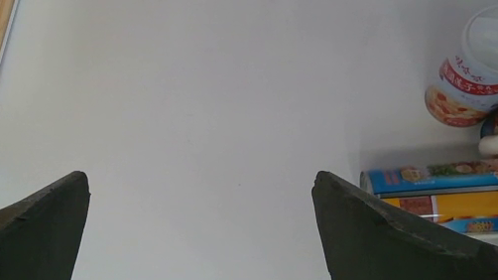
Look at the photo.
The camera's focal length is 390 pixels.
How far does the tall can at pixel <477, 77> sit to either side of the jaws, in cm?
right by 23.3 cm
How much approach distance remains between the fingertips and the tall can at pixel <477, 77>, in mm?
approximately 158 mm
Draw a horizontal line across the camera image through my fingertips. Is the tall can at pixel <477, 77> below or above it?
above
